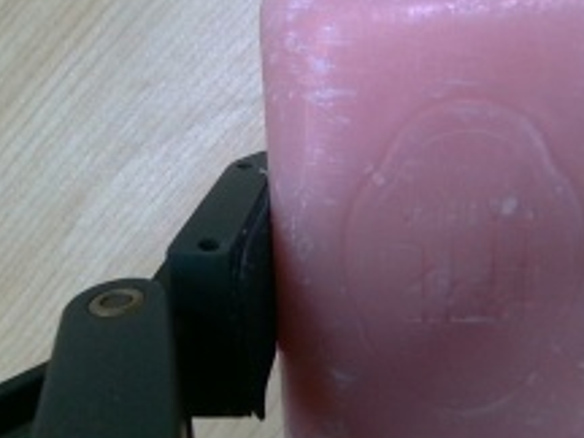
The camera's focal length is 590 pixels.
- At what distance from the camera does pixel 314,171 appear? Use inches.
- around 2.6in
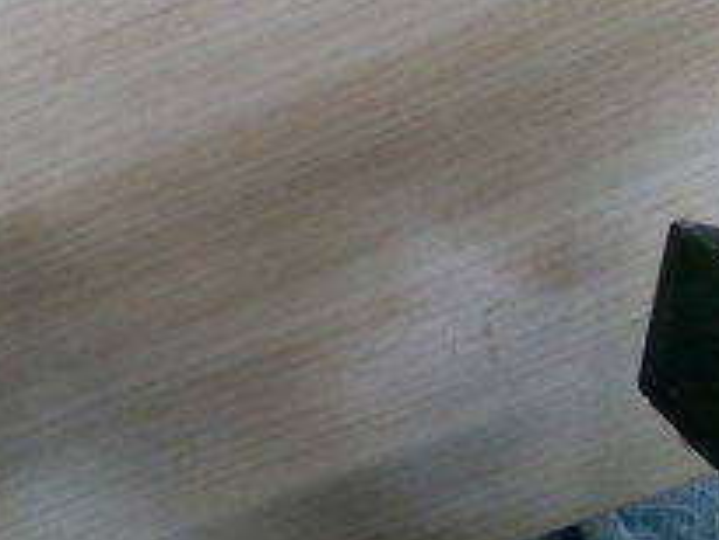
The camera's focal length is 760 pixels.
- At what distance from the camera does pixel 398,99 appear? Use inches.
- around 4.1in
